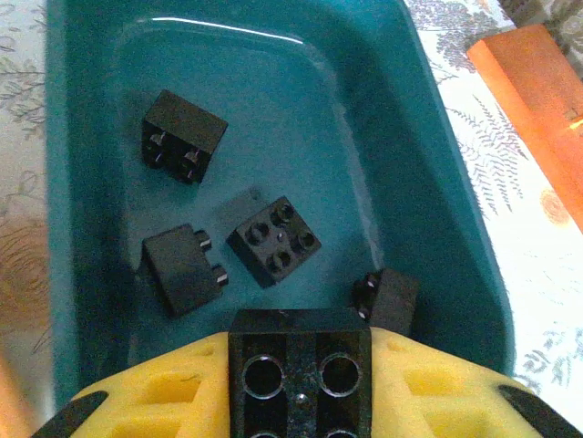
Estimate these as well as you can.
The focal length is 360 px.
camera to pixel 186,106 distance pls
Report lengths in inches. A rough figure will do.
Roughly 6 in from the viewpoint.
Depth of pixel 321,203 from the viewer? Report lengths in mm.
About 205 mm from the camera.
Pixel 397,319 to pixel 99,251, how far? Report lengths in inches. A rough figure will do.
5 in
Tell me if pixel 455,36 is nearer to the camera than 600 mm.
Yes.
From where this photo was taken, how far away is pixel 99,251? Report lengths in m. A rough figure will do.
Close to 0.13 m.
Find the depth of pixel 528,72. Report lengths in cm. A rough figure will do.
The depth is 33 cm.
